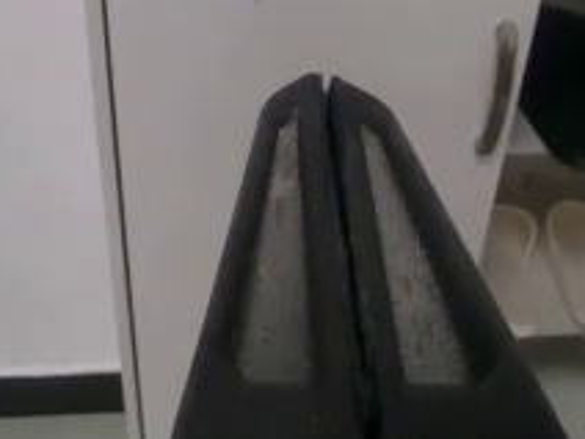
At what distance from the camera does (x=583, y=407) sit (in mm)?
914

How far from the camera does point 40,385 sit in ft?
3.156

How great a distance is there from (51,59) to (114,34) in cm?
32.0

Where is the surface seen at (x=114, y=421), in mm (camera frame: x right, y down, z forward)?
(-196, 218, 994)

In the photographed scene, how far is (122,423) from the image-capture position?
3.262 ft

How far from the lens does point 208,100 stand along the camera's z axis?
45.9 centimetres

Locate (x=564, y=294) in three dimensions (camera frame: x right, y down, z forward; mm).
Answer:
(225, 61, 768)

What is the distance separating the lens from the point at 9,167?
2.573 feet

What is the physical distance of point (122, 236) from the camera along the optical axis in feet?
1.652

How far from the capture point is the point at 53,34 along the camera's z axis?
2.319 feet

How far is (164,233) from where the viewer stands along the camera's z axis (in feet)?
1.674

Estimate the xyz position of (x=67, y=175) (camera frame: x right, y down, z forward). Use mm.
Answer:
(-203, -40, 799)

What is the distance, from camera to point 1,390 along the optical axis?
37.81 inches
